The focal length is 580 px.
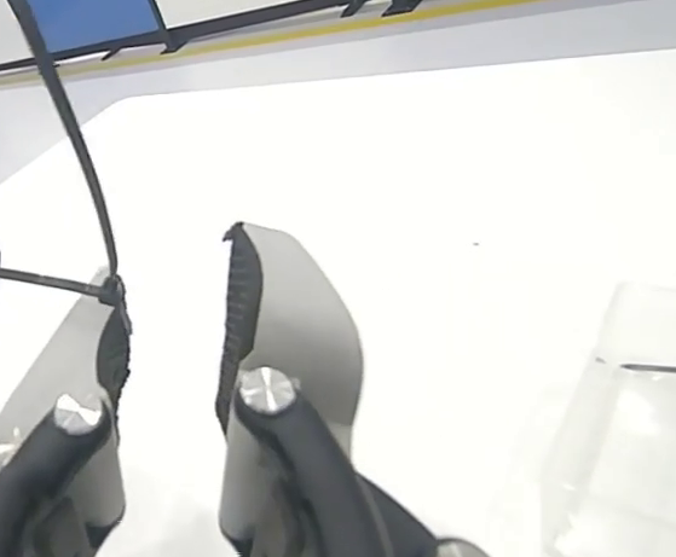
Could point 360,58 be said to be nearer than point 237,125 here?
No

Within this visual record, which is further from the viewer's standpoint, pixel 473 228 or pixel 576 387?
pixel 473 228

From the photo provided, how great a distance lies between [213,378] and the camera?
0.952 ft

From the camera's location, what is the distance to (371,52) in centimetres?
217.3

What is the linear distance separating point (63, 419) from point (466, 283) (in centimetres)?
25.8

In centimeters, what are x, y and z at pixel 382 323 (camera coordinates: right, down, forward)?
(2.0, 2.3, 30.0)

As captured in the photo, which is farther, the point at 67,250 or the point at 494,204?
the point at 67,250

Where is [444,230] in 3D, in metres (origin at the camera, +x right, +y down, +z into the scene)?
(0.057, -0.028, 0.347)

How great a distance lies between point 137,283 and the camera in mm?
372

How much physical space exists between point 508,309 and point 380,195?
0.13 m

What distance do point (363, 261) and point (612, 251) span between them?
11.7 centimetres

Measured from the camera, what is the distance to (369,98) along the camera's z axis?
0.50 meters

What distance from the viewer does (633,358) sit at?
263mm

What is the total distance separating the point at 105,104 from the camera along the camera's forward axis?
255.6 centimetres

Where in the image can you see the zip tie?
(76,140)

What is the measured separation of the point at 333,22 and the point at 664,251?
2.48m

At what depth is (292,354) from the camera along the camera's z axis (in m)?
0.10

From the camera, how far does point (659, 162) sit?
35.3 centimetres
